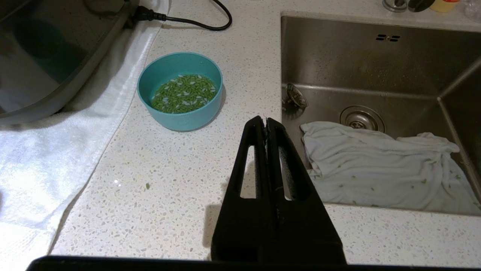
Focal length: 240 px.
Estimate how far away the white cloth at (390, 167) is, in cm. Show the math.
True span ≈ 36.4 cm
Opposite edges: (309, 160), (464, 174)
Span in pixels = √((464 − 309)² + (174 − 160)²) = 156 px
Depth = focal length × true span / span in pixels = 240 × 36.4 / 156 = 56.0 cm
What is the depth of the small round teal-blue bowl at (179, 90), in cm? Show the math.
True span ≈ 11.4 cm
Opposite edges: (179, 52), (179, 130)
Span in pixels = 130 − 52 = 78 px
Depth = focal length × true span / span in pixels = 240 × 11.4 / 78 = 35.1 cm
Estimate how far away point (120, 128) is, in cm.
34.7
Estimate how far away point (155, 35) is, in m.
0.43
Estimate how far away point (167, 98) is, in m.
0.35
